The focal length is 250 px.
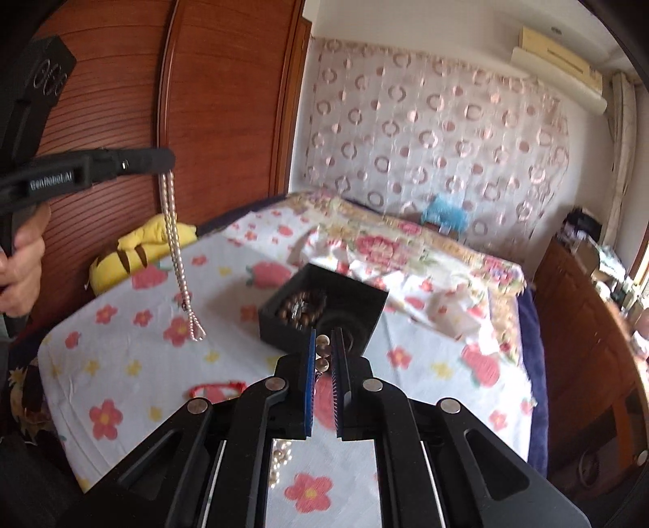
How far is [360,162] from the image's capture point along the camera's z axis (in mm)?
1982

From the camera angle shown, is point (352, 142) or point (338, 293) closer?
point (338, 293)

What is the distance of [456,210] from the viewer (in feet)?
5.760

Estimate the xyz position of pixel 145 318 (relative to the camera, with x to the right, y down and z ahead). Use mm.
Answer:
(-264, 66, 299)

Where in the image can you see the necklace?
(179, 260)

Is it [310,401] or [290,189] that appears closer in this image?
[310,401]

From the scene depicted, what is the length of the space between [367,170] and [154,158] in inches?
82.11

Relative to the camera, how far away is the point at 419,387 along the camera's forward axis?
27.6cm

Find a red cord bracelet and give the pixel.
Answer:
(220, 389)

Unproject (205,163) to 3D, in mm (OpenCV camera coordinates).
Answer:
(-501, -469, 901)

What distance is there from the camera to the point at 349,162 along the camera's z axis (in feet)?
6.643

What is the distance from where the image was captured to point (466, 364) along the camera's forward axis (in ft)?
1.009

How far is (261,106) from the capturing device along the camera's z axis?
100.9cm

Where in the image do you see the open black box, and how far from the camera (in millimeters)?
(283,330), 274 millimeters

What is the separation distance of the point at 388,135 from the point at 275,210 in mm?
1252

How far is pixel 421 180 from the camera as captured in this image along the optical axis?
182.1 cm

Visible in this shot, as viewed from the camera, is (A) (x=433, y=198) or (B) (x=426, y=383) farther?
(A) (x=433, y=198)

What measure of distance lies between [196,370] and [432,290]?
88.0 cm

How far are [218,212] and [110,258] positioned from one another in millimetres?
665

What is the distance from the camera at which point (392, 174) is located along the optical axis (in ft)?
6.239
